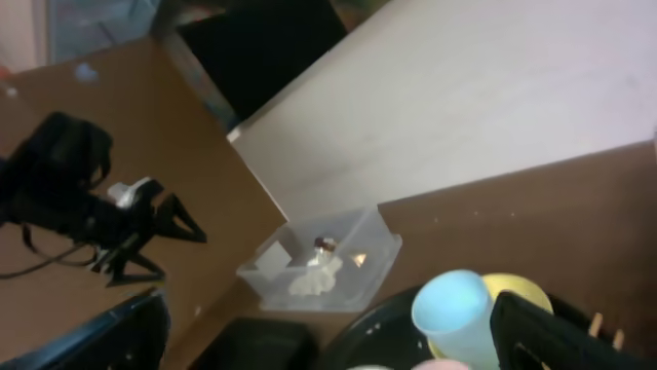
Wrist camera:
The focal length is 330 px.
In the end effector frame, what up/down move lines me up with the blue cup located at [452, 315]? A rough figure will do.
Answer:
Down 197 mm.
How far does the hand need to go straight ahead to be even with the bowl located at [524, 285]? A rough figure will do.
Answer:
Around 192 mm.
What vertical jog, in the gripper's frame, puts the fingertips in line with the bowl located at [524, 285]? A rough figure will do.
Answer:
Down 161 mm.
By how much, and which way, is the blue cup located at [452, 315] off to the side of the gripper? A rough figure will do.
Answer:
Right 131 mm.
